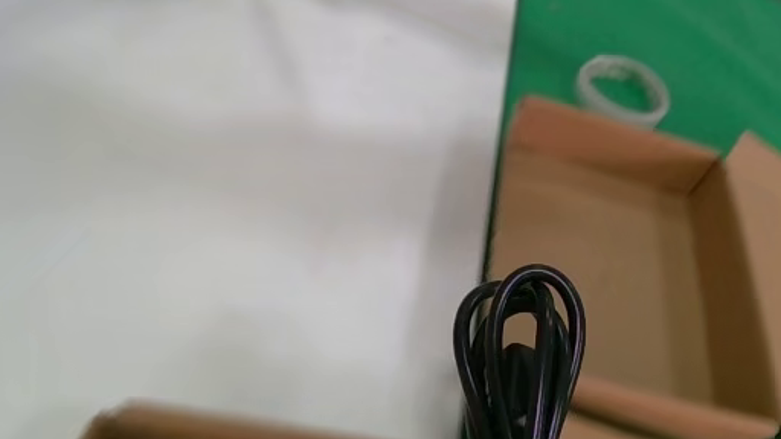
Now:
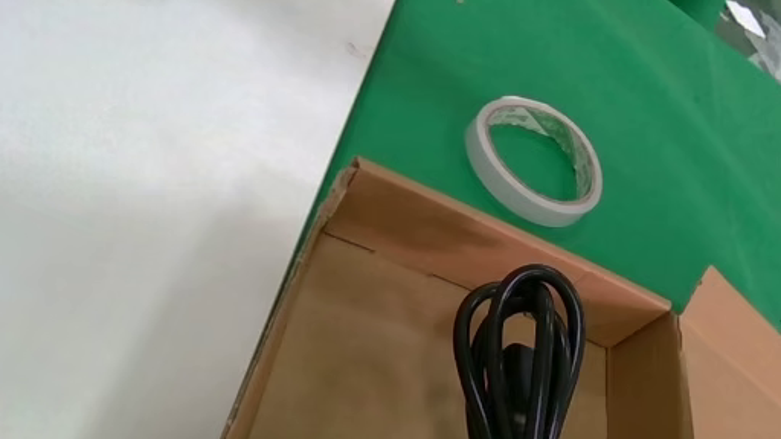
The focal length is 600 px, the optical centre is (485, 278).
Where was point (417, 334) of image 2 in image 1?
[568, 189]
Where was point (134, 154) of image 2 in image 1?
[409, 115]
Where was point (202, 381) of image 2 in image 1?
[469, 211]
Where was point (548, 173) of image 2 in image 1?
[632, 98]
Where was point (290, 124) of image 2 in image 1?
[476, 91]
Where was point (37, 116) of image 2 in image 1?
[364, 103]
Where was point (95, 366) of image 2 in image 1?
[422, 205]
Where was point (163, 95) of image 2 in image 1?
[412, 85]
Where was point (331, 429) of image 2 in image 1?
[534, 232]
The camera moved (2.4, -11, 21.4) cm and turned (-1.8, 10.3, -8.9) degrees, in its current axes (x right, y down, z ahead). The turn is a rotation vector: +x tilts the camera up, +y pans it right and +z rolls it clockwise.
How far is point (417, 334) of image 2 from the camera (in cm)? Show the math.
Same point in image 1: (568, 189)
Lens distortion: small
Without the rotation = (568, 189) rotated by (1.8, -10.3, 8.9) degrees = (474, 176)
Shift in y = 176 - 334 = -158 px
Pixels from centre = 176 - 278 = -102 px
Depth = (focal length * move down - pixels from centre * move ahead) / shift = (600 * (-11) - (-102) * 21.4) / (-158) = (-6600 - (-2182.8)) / (-158) = -4417.2 / (-158) = 28.0 cm
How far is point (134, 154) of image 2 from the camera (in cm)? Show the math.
Same point in image 1: (409, 115)
Lens distortion: small
Without the rotation = (409, 115) rotated by (1.8, -10.3, 8.9) degrees = (324, 69)
Shift in x = 324 - 134 = 190 px
Pixels from centre = 324 - 485 = -161 px
Depth = (focal length * move right - pixels from centre * move ahead) / shift = (600 * 2.4 - (-161) * 21.4) / 190 = (1440 - (-3445.4)) / 190 = 4885.4 / 190 = 25.7 cm
